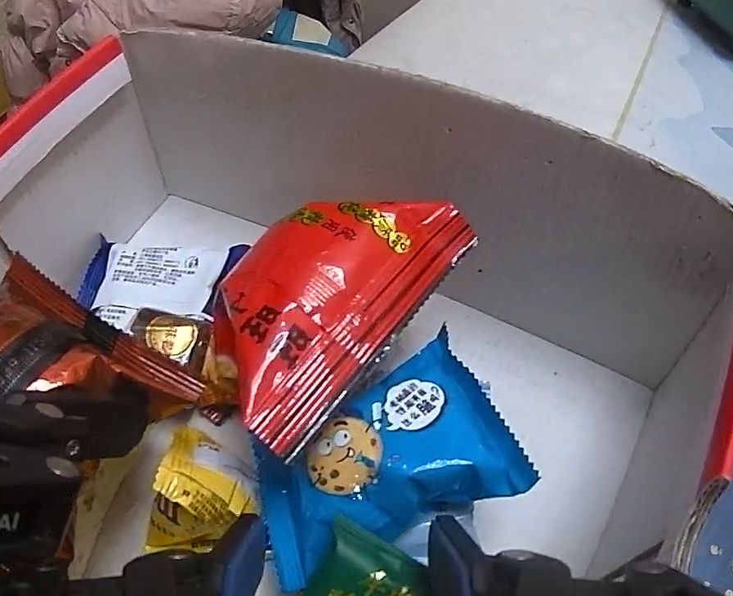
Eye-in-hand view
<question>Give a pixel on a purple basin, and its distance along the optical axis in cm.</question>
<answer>I can't answer that: there isn't a purple basin in the photo.</answer>
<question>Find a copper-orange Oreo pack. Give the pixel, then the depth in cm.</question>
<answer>(59, 353), 15.5 cm</answer>
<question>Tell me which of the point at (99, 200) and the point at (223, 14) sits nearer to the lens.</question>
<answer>The point at (99, 200).</answer>
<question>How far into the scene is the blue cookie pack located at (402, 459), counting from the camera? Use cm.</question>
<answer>About 18.0 cm from the camera.</answer>
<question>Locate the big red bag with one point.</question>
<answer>(336, 320)</answer>
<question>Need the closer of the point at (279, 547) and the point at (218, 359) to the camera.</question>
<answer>The point at (279, 547) is in front.</answer>
